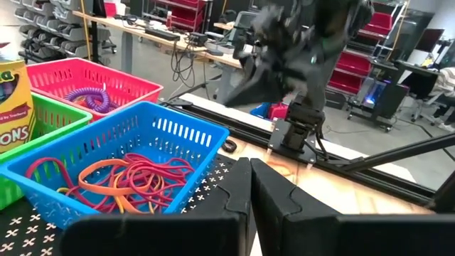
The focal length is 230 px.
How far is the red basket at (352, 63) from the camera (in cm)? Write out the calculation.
Physical size ~ 26.5 cm
Opposite edges: (352, 71), (357, 54)
Size in pixels = sqrt((357 - 352)**2 + (71 - 54)**2) = 18 px
Distance from the camera = focal length * physical size / size in pixels = 230 * 26.5 / 18 = 338.6 cm
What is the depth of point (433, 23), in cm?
327.6
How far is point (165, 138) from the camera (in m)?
0.273
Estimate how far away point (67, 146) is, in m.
0.185
